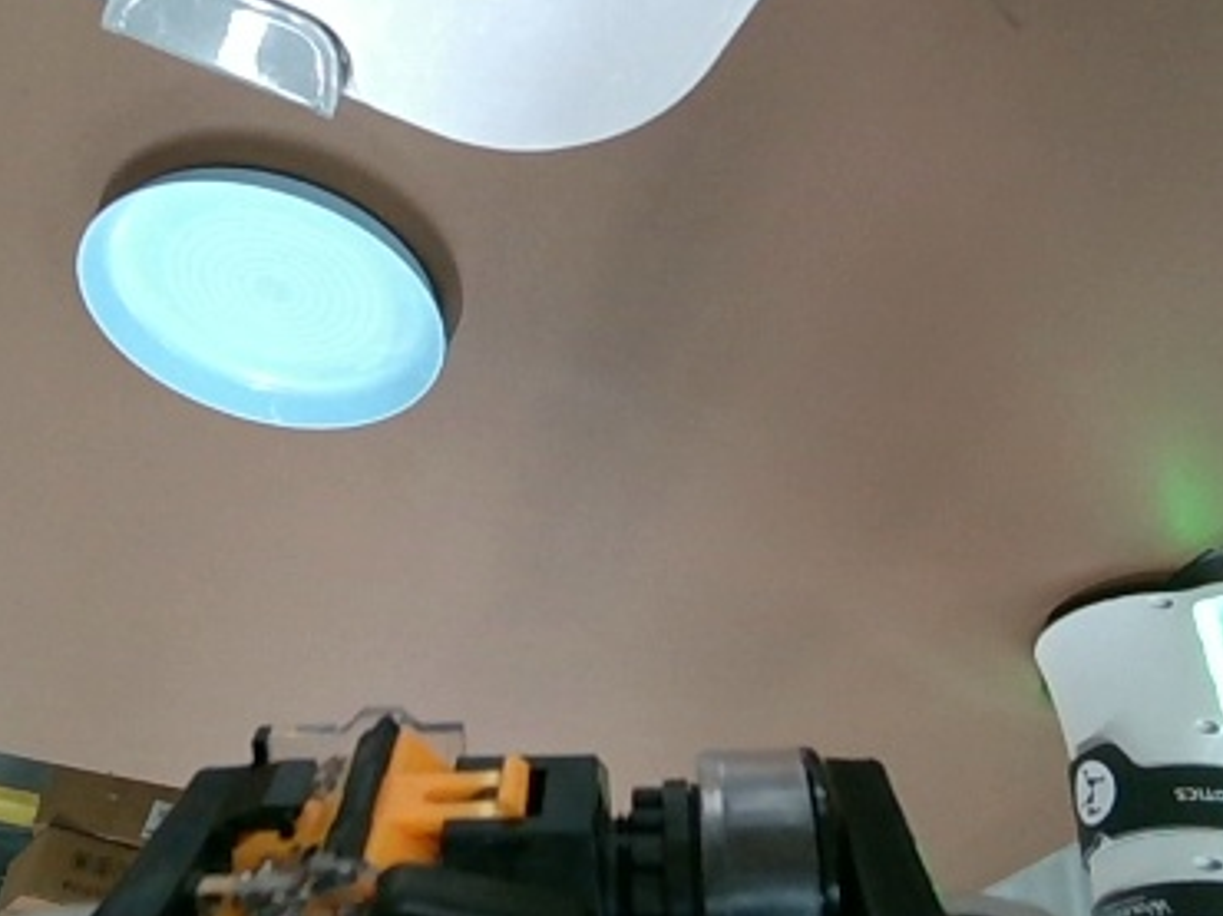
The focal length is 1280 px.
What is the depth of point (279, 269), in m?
0.652
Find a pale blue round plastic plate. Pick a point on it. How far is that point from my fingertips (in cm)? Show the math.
Where the fingertips would meet: at (537, 811), depth ~ 16.4 cm
Pale blue round plastic plate: at (252, 289), depth ~ 66.7 cm
Forward = object depth - fingertip depth = 66.7 - 16.4 = 50.3 cm
Right of the fingertips ~ -18.2 cm
Down from the fingertips ~ -8.9 cm
Distance = sqrt(forward**2 + right**2 + down**2) = sqrt(50.3**2 + (-18.2)**2 + (-8.9)**2) = 54.2 cm
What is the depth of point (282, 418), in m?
0.729
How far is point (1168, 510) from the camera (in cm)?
74.4
